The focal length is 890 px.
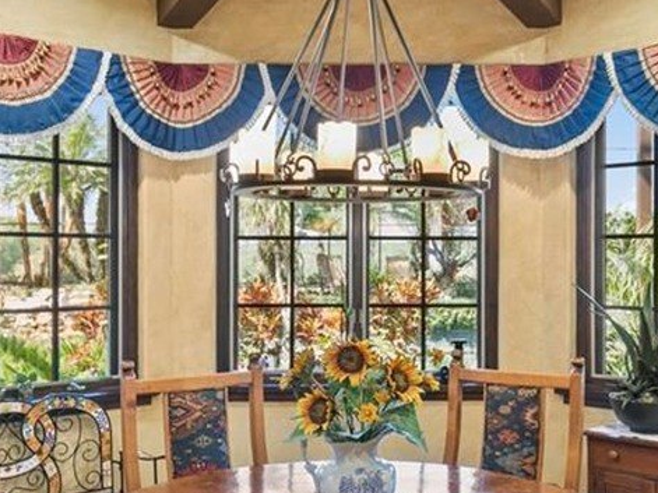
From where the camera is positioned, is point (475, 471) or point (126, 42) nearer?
point (475, 471)

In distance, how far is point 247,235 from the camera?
4.64 meters

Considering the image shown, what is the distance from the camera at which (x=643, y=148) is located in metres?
4.22

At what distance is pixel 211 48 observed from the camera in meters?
4.49

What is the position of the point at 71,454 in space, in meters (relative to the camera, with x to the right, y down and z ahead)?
(-1.16, 0.95, 4.13)

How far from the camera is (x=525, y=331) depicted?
441 centimetres

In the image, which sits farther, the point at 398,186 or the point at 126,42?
the point at 126,42

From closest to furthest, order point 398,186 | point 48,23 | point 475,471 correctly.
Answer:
point 398,186
point 475,471
point 48,23

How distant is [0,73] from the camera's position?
12.6ft

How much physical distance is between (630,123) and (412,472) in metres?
2.27

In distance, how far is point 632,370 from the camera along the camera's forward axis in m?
3.90

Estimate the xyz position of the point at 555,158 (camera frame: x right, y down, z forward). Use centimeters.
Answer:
(113, -43, 436)

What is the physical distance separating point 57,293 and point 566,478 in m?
2.56

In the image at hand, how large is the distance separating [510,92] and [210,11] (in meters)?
1.51

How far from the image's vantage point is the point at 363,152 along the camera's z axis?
7.00 feet

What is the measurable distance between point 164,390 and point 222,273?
1.52m

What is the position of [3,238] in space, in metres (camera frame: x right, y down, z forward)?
(-1.46, -0.04, 4.15)

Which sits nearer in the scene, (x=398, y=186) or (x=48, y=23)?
(x=398, y=186)

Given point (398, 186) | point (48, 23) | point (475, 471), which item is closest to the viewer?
point (398, 186)

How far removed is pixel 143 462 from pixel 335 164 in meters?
2.63

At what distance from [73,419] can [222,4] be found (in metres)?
2.11

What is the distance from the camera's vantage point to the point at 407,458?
4.71 m

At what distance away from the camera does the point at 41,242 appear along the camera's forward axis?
4.26 meters
